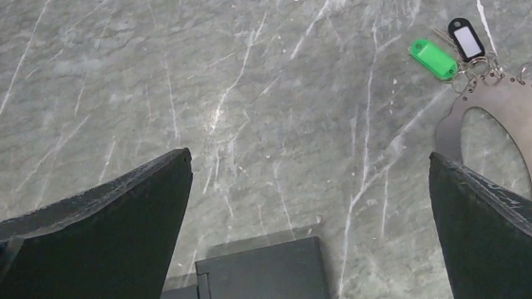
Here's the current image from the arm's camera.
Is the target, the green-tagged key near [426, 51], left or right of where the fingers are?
Looks like right.
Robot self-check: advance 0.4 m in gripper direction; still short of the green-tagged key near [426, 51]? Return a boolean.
false
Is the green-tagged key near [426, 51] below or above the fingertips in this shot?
In the shot, the green-tagged key near [426, 51] is above the fingertips.
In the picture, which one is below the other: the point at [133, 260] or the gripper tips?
The point at [133, 260] appears below the gripper tips in the picture.
